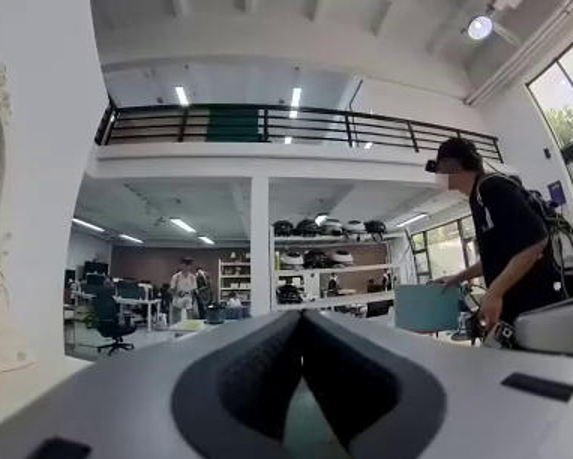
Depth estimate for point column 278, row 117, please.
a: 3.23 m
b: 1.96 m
a

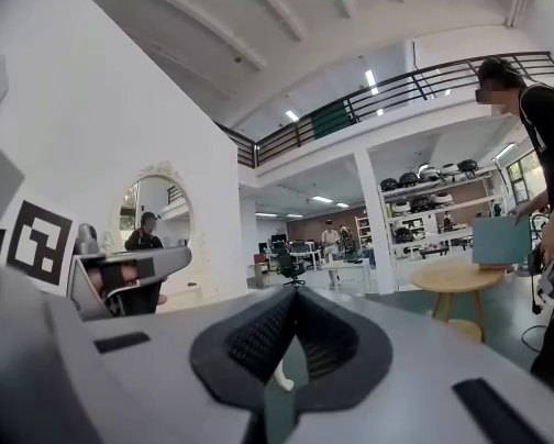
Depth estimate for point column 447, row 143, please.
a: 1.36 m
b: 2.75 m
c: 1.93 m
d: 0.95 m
c

